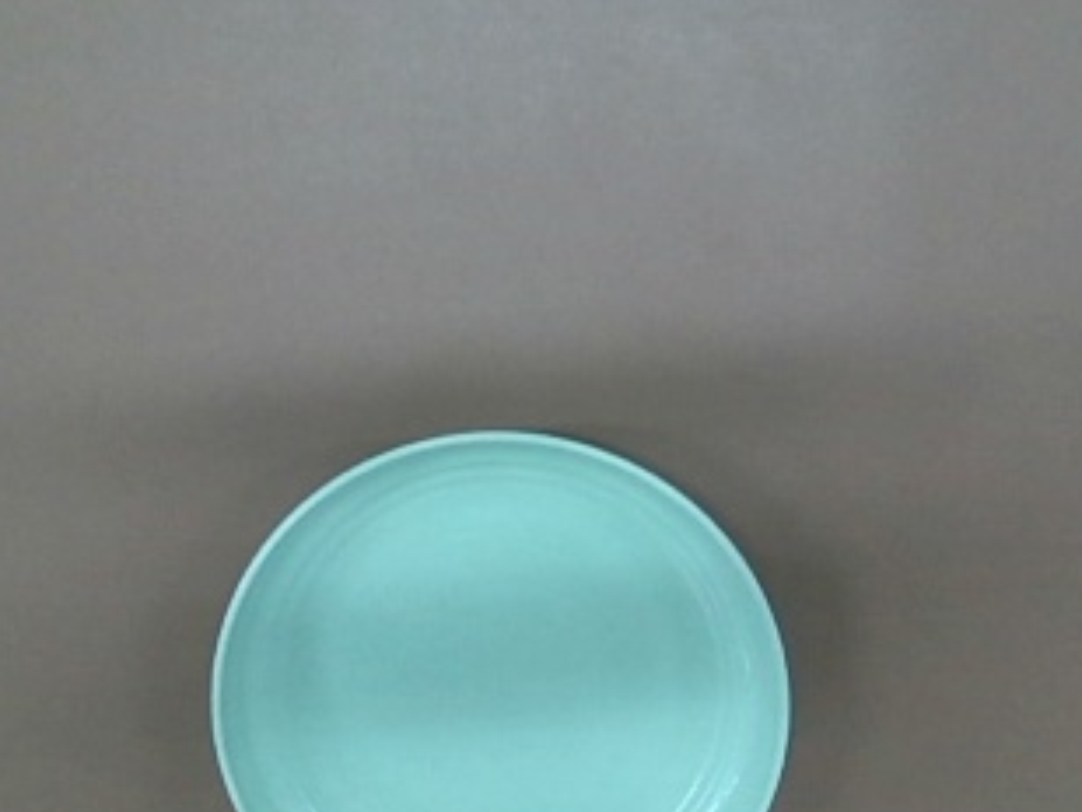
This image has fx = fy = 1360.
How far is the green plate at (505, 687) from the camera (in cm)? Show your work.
Actual span ≈ 19.7 cm
Opposite edges: (215, 703), (786, 703)
Span in the image = 786 - 215 = 571 px
Depth = focal length · actual span / span in the image = 1360 · 19.7 / 571 = 46.9 cm
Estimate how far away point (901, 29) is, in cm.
44.6
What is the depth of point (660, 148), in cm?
45.5
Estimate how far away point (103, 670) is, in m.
0.49
